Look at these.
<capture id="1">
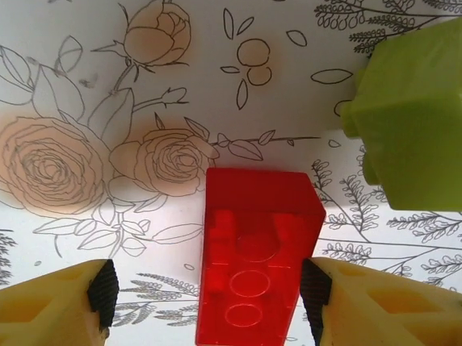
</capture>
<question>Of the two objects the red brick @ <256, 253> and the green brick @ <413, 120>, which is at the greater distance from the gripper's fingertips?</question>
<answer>The green brick.</answer>
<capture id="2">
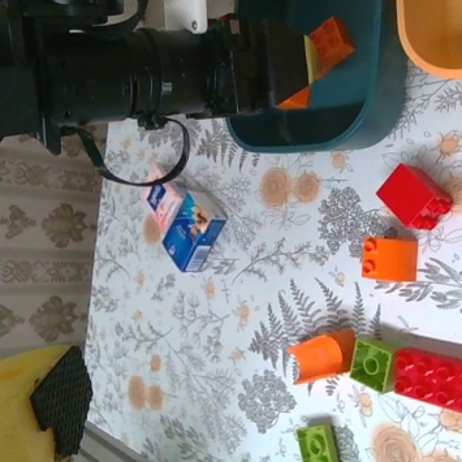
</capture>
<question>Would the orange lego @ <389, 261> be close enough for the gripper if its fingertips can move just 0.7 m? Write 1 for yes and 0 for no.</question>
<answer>1</answer>
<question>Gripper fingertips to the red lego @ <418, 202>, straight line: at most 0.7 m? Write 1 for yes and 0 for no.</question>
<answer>1</answer>
